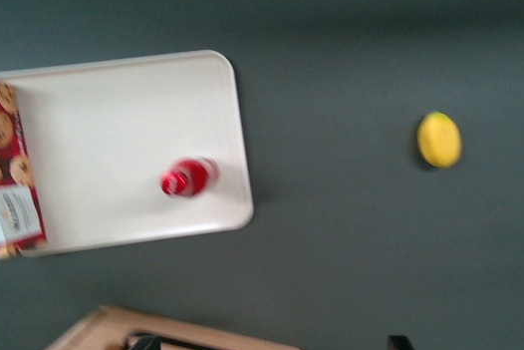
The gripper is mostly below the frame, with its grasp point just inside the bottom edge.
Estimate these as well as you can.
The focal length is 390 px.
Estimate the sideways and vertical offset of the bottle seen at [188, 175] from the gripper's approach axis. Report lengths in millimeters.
You'd move 121 mm to the left and 55 mm up.
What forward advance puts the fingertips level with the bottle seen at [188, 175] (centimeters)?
32.3 cm.
